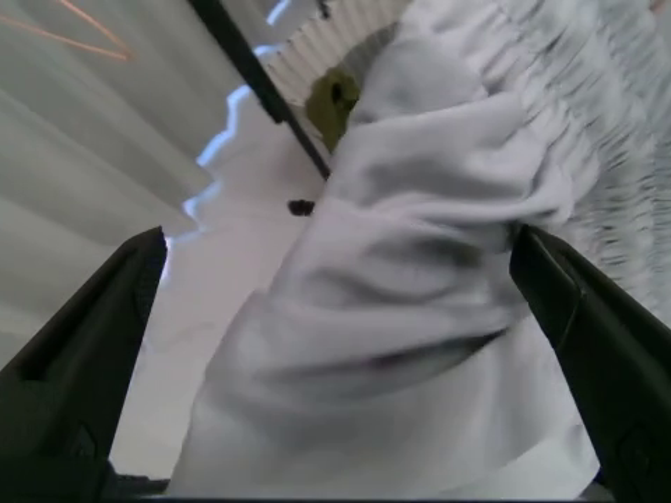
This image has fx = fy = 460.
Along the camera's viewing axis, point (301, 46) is 1.03 m out.
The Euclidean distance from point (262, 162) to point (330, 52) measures 0.53 m.
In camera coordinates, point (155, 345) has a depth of 1.37 m.
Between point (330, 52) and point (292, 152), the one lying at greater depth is point (292, 152).
